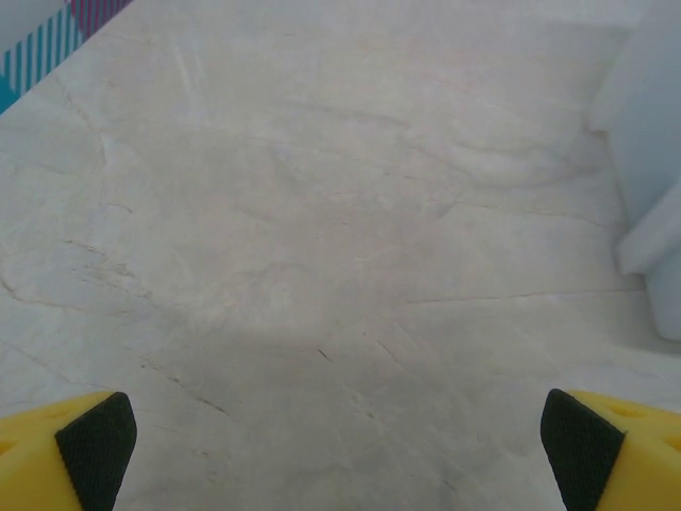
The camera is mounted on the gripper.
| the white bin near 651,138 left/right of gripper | right |
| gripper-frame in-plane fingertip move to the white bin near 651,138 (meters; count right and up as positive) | 0.13, 0.04 |
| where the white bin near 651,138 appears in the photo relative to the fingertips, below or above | above |
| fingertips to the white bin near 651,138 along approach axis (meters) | 0.11 |
